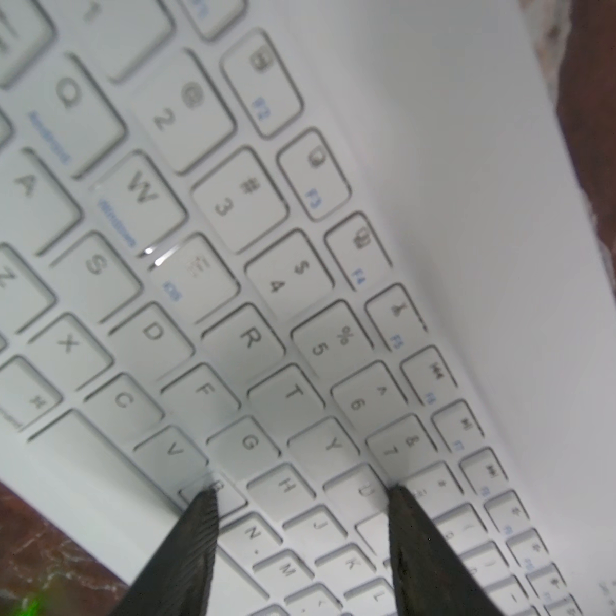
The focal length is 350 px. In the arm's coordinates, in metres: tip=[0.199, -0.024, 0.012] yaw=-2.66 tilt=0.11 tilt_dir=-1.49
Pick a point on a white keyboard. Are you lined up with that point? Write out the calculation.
White keyboard: pixel (103, 232)
Where the gripper would land: (299, 502)
Offset right in the image ≈ -0.038 m
Offset up in the image ≈ 0.070 m
Image right, in the arm's axes = (cos(yaw), sin(yaw)) = (cos(-2.66), sin(-2.66)) = (-0.886, -0.463)
Image up, in the arm's axes = (-sin(yaw), cos(yaw)) = (0.463, -0.886)
Move = offset right × image right + offset up × image up = -0.038 × (-0.886, -0.463) + 0.070 × (0.463, -0.886) = (0.066, -0.044) m
New position = tip + move = (0.199, -0.024) + (0.066, -0.044) = (0.265, -0.068) m
Distance to move = √(0.066² + (-0.044)²) = 0.079 m
Lined up (within 0.02 m)? 0.079 ≥ 0.02, so no
